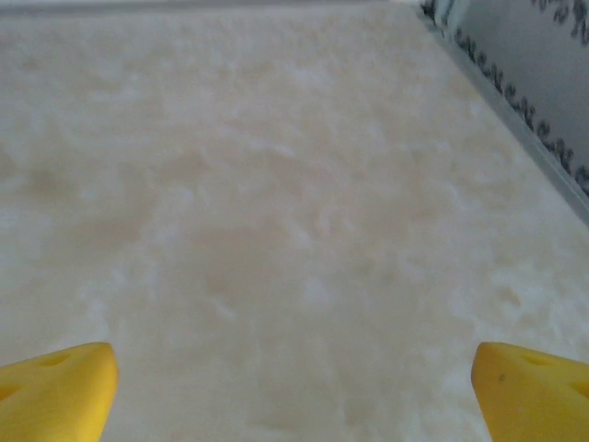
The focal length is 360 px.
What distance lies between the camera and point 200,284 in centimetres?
19.7

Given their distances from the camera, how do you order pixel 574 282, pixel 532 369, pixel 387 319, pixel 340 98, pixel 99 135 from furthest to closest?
pixel 340 98
pixel 99 135
pixel 574 282
pixel 387 319
pixel 532 369

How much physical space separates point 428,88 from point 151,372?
30.2cm

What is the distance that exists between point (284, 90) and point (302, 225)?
0.445 feet

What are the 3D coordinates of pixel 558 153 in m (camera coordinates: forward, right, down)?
(0.310, 0.228, -0.062)

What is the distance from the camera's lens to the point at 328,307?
0.194 m

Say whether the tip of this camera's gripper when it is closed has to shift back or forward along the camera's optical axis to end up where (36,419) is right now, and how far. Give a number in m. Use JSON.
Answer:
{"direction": "back", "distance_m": 0.028}

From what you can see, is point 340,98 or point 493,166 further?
point 340,98

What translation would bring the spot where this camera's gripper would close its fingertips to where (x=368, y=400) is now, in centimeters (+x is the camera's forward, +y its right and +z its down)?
(7.6, 3.4, 4.7)

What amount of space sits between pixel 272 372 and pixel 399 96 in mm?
246

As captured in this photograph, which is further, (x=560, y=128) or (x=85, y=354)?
(x=560, y=128)

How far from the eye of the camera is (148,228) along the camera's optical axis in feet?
0.703

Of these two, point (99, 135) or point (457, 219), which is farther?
point (99, 135)

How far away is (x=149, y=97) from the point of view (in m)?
0.283

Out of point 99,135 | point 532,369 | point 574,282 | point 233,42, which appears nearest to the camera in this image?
point 532,369

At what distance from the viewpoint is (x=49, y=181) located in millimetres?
228

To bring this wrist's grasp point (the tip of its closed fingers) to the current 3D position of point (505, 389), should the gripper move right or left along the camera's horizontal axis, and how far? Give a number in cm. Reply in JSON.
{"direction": "right", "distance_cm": 4.7}

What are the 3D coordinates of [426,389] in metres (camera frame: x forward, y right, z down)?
(0.173, 0.064, 0.079)

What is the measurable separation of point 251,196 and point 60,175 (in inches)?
4.93

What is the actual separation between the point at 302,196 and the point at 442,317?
0.109 metres

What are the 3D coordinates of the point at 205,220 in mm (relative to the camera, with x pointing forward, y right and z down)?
(221, -54, -3)

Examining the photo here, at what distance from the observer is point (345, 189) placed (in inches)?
9.55

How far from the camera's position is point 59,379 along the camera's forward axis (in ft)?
0.236

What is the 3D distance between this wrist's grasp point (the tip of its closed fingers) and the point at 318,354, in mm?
92

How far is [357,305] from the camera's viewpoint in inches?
7.71

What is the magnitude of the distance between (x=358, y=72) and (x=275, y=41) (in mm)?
86

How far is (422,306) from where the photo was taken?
19.8cm
